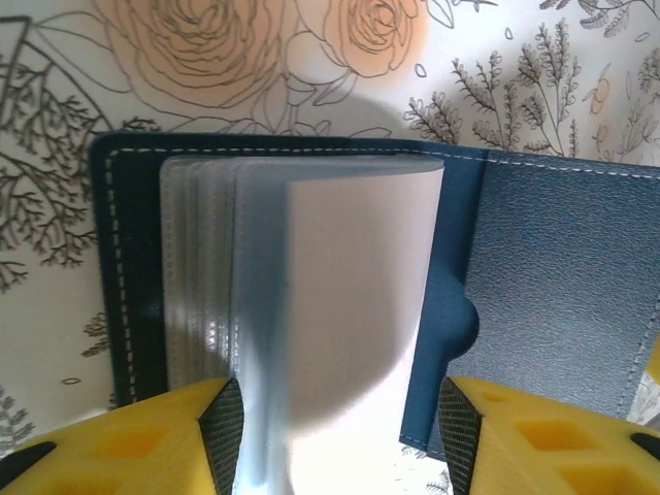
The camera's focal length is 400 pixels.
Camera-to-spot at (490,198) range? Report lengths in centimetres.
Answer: 11.0
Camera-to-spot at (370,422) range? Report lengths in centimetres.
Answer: 10.5
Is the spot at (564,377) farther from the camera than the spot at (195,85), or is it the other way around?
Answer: spot at (564,377)
